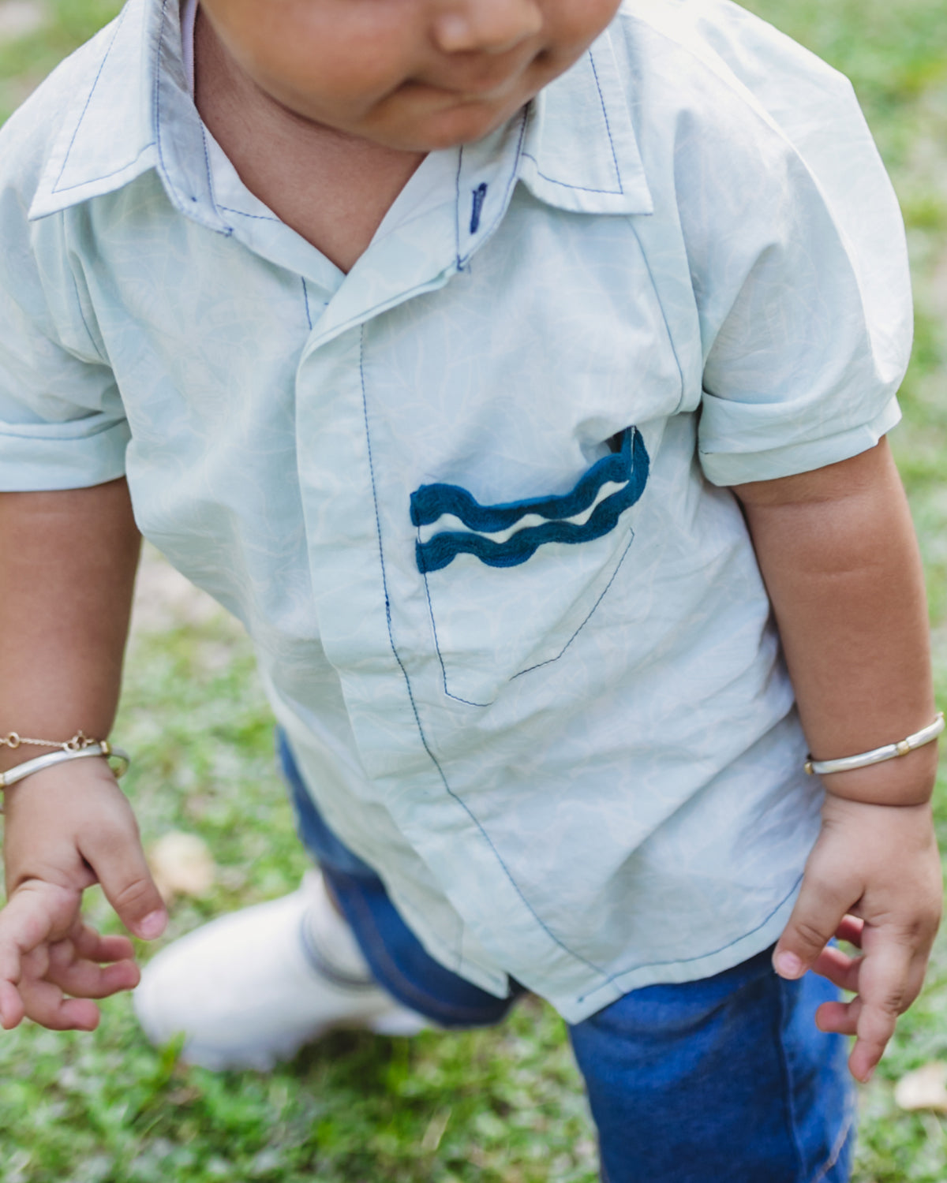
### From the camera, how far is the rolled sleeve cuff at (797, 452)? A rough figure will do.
~79 cm.

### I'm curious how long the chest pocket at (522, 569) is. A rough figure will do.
~11 cm.

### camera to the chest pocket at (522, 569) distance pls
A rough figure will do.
~79 cm.

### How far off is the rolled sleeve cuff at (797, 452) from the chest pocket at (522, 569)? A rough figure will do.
~11 cm.

